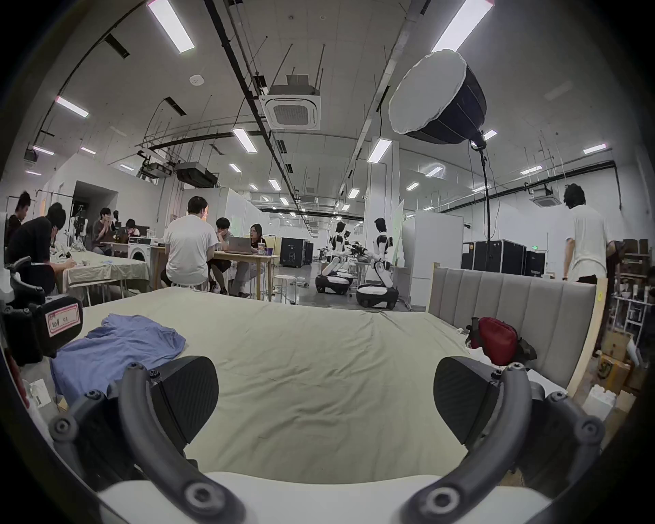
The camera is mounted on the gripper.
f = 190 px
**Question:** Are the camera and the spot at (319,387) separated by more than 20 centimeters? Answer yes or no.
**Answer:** yes

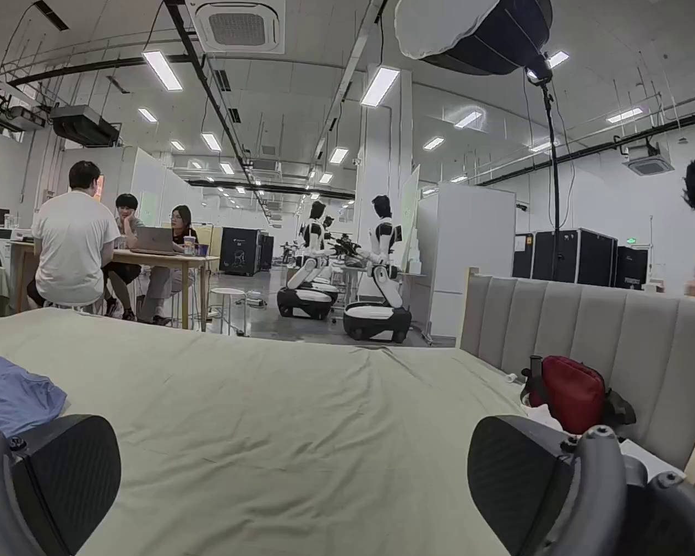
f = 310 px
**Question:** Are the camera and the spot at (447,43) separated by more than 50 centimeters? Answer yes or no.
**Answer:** yes

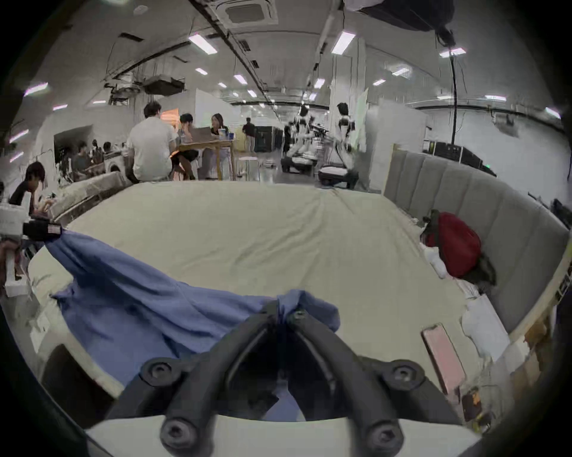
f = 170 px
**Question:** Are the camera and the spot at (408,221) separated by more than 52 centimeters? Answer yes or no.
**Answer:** yes

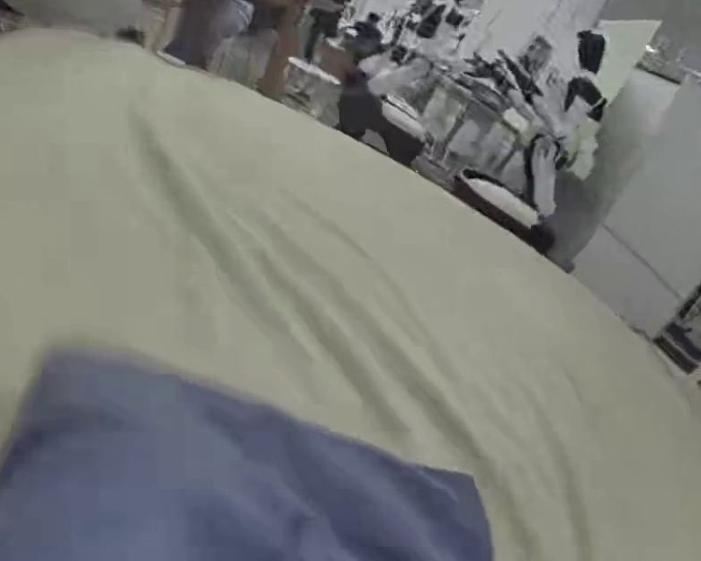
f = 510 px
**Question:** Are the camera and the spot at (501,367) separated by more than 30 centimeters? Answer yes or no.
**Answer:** yes

